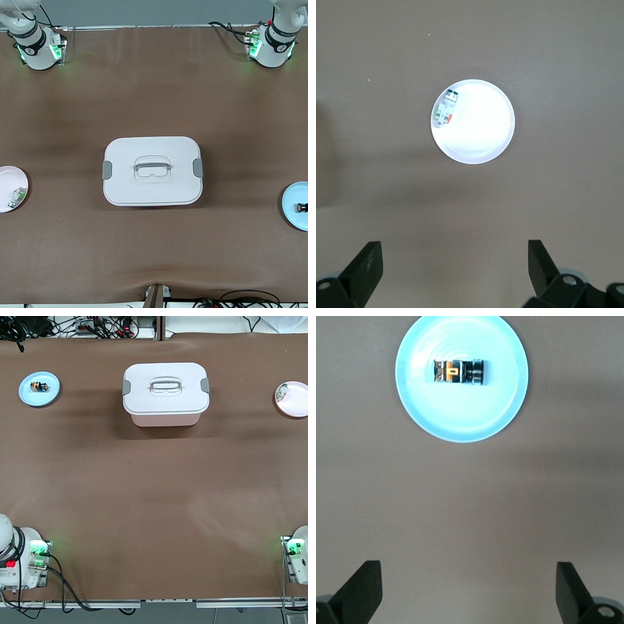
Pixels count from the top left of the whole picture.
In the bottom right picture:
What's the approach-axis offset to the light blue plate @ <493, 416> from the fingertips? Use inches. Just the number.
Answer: 11.1
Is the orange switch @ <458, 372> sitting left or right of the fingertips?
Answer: left
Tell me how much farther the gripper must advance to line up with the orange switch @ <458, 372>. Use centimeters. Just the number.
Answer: 24.2
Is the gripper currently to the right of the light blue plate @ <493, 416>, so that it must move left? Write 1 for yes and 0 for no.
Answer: 0
